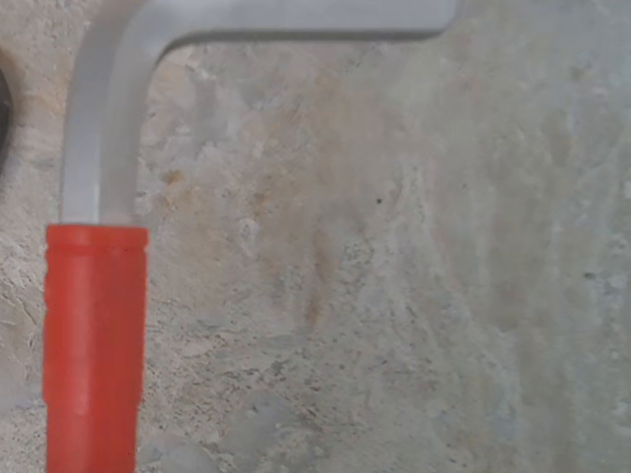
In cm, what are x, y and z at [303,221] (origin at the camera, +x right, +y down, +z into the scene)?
(-0.5, -0.4, 19.8)

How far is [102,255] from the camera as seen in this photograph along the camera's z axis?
80 millimetres

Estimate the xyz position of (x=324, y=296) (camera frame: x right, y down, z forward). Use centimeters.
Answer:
(0.1, 1.7, 19.8)

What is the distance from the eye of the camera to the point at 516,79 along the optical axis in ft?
0.73

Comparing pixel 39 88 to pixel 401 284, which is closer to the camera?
pixel 39 88

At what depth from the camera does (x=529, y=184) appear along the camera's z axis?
222 millimetres

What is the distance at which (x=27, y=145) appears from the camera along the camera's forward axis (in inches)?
6.76

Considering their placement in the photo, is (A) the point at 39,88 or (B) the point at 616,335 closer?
(A) the point at 39,88

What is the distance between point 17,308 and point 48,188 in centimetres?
3.4

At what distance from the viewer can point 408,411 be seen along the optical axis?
0.20 metres

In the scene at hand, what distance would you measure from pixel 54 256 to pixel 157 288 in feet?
0.34

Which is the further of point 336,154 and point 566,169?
point 566,169

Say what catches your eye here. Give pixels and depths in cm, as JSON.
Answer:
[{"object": "red-sleeved hex key", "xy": [95, 357], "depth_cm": 8.2}]

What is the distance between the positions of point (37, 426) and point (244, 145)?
98 mm

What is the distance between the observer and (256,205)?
0.19 m

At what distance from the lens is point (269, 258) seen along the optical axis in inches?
7.62

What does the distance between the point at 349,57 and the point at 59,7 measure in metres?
0.09

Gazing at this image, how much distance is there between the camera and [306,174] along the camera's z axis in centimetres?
20.0
